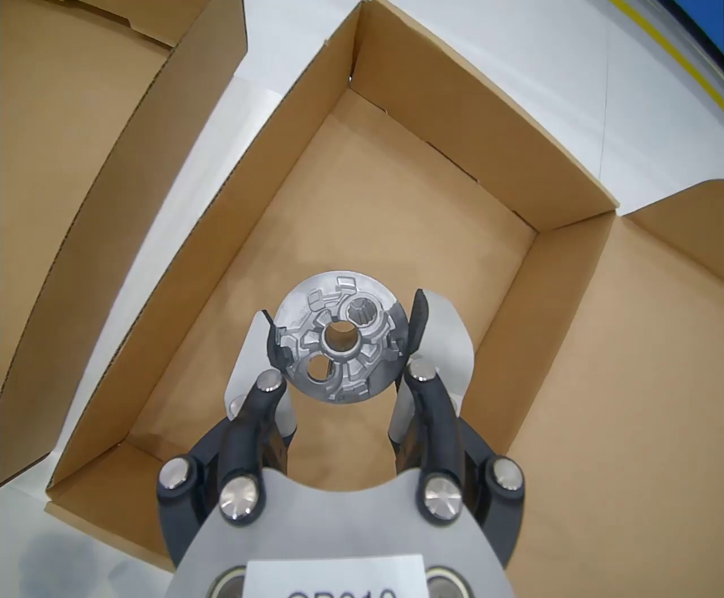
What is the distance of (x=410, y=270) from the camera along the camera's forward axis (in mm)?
216

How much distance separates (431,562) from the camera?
0.048 metres

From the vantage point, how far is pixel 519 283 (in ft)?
0.741

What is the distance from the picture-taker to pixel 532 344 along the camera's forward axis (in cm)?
18.6

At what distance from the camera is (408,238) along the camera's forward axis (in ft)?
0.712

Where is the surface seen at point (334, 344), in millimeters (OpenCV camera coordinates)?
(-8, 22, 113)

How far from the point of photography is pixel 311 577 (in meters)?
0.046

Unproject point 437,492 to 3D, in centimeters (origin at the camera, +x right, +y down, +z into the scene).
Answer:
(1.7, 4.1, 5.5)

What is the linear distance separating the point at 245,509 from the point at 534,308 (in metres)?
0.215

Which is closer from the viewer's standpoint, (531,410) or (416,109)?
(531,410)

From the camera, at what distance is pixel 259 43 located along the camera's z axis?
0.209m

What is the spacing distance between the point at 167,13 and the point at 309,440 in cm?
29.1

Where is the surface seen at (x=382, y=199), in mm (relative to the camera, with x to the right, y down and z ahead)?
(21, -70, 215)

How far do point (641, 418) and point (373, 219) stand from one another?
0.754ft

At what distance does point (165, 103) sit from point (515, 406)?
26.8cm

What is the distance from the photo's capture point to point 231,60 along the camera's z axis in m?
0.178

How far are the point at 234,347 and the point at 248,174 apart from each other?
0.112 m

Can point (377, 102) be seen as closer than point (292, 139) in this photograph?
No

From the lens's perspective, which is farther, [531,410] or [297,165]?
[297,165]

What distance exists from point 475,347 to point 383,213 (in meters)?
0.131

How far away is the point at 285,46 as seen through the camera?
215 millimetres
